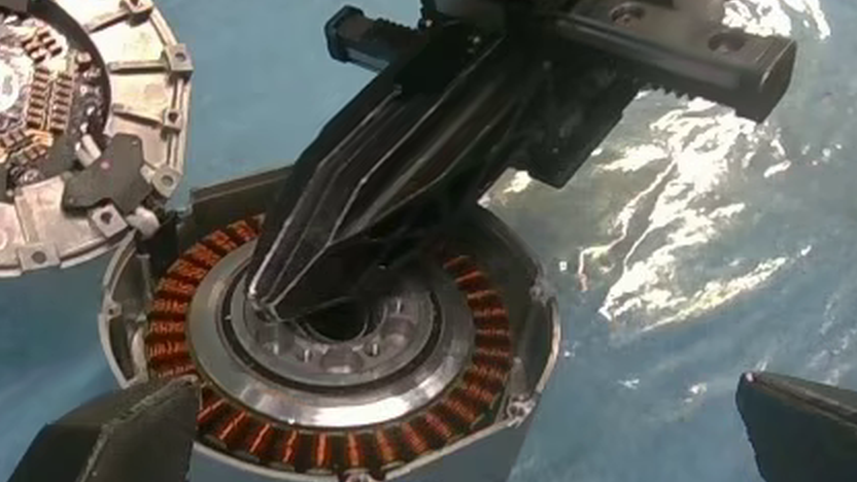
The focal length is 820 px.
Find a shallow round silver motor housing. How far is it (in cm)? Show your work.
Position in the image: (357, 425)
Edges: (102, 328), (532, 407)
Span in pixels = √((532 − 102)² + (407 − 328)²) = 437 px
Physical span ≈ 8.4 cm
Distance = focal length × physical span ÷ span in pixels = 820 × 8.4 ÷ 437 = 15.8 cm
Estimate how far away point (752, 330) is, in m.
0.220
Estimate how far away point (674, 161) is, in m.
0.278
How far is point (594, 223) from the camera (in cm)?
24.7
